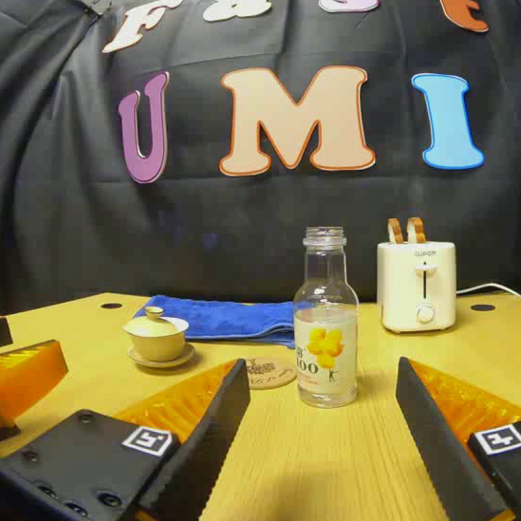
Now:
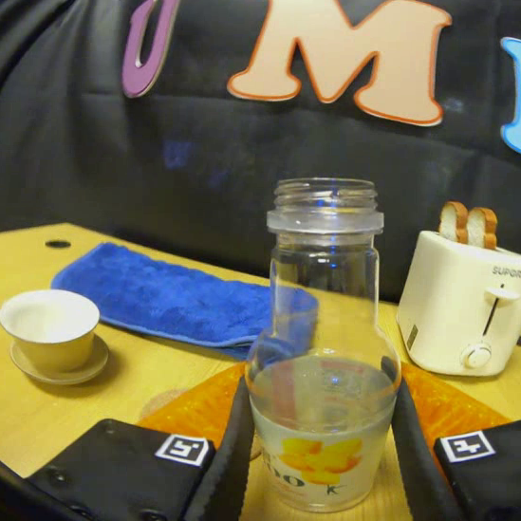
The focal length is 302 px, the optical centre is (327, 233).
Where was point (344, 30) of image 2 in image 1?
[291, 108]
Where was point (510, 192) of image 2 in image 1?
[439, 200]
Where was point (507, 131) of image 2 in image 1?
[427, 154]
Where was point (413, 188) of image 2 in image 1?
[368, 217]
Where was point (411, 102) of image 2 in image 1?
[350, 153]
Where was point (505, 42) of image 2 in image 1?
[414, 79]
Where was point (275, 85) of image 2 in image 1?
[253, 162]
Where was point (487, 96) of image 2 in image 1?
[406, 131]
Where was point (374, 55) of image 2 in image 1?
[316, 123]
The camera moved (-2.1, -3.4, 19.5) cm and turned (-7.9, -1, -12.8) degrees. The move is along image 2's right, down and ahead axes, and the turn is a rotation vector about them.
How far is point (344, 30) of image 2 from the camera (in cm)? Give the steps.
Match in image 1: (291, 108)
Lens distortion: too large to triangulate
Estimated depth ≈ 42.4 cm
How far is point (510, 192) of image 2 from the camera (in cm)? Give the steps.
Match in image 1: (439, 200)
Lens distortion: too large to triangulate
Estimated depth ≈ 45.8 cm
